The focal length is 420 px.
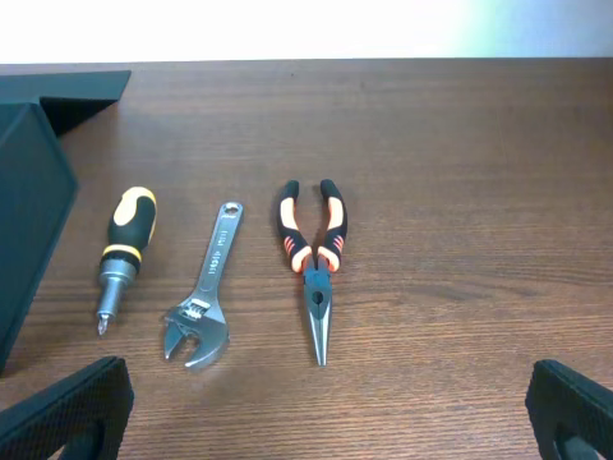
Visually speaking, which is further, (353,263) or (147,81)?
(147,81)

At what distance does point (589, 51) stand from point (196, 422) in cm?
71.2

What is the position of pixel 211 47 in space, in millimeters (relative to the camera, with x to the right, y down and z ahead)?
(-128, -246, 564)

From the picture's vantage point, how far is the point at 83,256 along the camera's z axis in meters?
0.312

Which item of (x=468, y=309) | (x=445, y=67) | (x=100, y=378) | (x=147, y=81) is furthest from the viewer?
(x=445, y=67)

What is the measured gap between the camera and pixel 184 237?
325 millimetres

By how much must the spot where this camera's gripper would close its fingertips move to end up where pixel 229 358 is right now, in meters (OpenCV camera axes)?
(-0.051, 0.042, 0.156)

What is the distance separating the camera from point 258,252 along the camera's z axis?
12.27 inches

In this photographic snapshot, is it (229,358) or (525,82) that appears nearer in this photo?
(229,358)

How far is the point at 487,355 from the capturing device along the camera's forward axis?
24.8 cm

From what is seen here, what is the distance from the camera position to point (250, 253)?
31.2 cm

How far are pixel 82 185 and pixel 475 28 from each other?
532 mm

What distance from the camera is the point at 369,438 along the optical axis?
0.707ft

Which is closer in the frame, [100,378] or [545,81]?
[100,378]

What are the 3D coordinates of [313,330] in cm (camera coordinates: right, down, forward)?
(0.5, 6.2, 25.7)

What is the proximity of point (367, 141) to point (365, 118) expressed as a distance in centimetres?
4.9

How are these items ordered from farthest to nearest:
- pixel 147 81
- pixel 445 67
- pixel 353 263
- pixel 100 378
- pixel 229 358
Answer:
1. pixel 445 67
2. pixel 147 81
3. pixel 353 263
4. pixel 229 358
5. pixel 100 378

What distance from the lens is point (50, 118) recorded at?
0.461m

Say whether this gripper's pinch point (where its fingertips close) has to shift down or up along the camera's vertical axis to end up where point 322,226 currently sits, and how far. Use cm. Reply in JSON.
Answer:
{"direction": "up", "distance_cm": 3.7}

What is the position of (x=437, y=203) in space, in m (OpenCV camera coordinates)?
(0.113, -0.022, 0.351)

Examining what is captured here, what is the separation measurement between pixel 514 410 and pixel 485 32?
0.529 meters

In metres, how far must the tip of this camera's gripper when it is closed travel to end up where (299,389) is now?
0.152

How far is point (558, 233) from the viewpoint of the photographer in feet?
1.065

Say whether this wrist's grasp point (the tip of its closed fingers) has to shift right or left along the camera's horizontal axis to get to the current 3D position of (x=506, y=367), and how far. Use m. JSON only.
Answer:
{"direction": "right", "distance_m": 0.115}

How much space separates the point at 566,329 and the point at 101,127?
0.459 meters

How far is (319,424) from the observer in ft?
0.727

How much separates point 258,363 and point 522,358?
161mm
